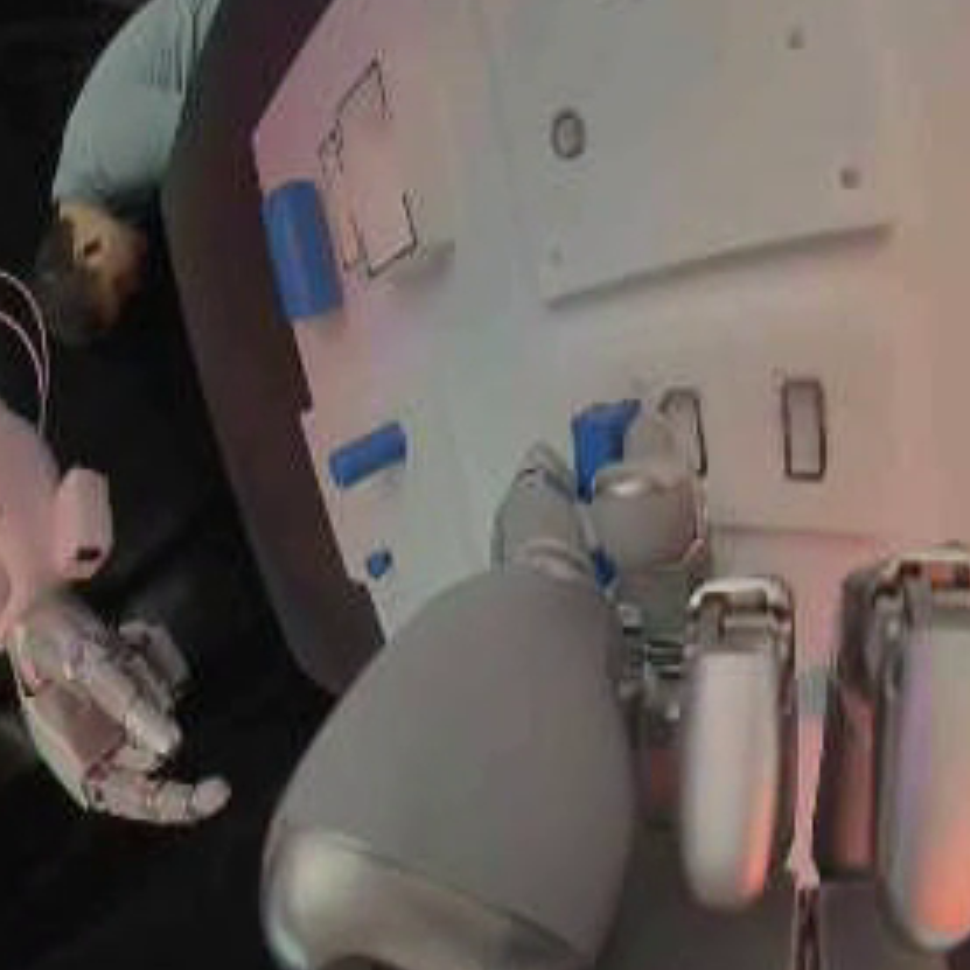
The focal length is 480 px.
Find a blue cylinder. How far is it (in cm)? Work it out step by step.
Location: (295, 232)
Opposite edges: (284, 183), (316, 312)
Size in pixels = sqrt((316 - 284)**2 + (312 - 183)**2) = 133 px
True size ~ 5.8 cm
Depth = focal length * true size / size in pixels = 480 * 5.8 / 133 = 20.9 cm
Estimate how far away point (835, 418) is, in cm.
11.5
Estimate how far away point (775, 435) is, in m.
0.125
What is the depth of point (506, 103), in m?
0.135
